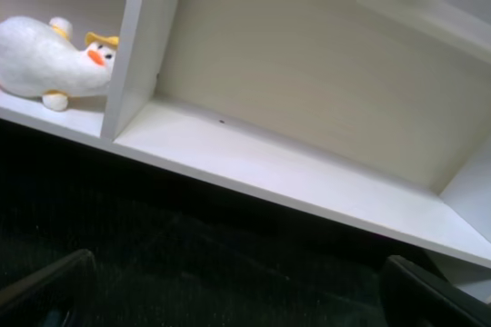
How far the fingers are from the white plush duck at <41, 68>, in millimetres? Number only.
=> 302
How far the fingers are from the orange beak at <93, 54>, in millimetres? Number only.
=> 295
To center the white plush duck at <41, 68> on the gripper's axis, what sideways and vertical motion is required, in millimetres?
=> left by 199; up by 21
